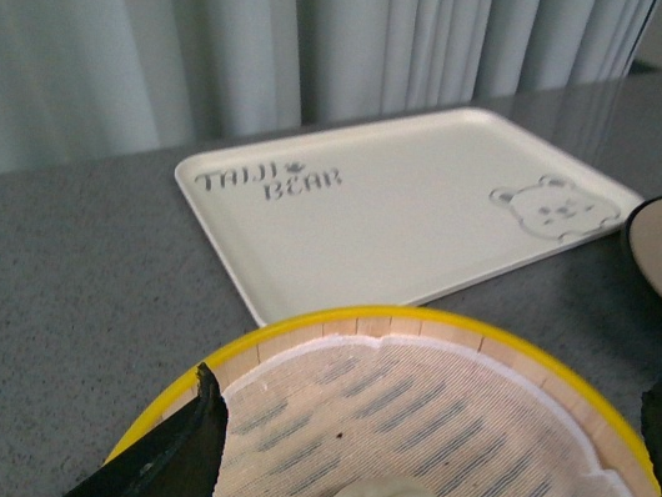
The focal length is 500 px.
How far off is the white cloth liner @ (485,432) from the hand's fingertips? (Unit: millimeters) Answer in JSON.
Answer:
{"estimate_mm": 159}
